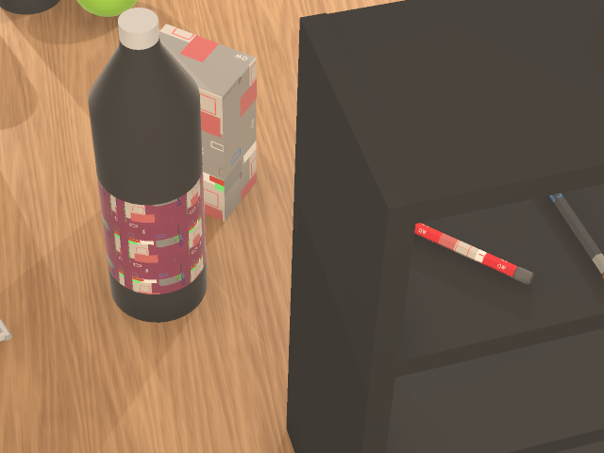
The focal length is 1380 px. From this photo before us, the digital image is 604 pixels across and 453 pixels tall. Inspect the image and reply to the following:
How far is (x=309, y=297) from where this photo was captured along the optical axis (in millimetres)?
971

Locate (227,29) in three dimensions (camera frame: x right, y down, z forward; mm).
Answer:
(-81, -214, 1506)

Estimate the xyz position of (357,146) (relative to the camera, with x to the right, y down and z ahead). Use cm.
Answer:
(3.1, -4.4, 76.7)

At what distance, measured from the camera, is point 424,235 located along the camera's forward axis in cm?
90.4

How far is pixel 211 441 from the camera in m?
1.155

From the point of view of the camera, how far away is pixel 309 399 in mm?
1045

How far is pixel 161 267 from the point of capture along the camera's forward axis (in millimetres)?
1181

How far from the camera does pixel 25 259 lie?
1282mm

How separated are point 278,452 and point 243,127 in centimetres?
30.5

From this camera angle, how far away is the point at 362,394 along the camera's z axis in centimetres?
87.3

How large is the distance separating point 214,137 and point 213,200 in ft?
0.279

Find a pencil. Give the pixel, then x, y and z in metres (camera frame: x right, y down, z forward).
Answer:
(474, 253), at (0.111, 0.017, 0.892)

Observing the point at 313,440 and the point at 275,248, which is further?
the point at 275,248

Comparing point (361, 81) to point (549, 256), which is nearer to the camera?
point (361, 81)

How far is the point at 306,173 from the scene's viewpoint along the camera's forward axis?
0.901 m

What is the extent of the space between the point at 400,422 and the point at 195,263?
0.972 feet

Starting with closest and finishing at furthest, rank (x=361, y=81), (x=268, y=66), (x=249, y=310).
(x=361, y=81), (x=249, y=310), (x=268, y=66)
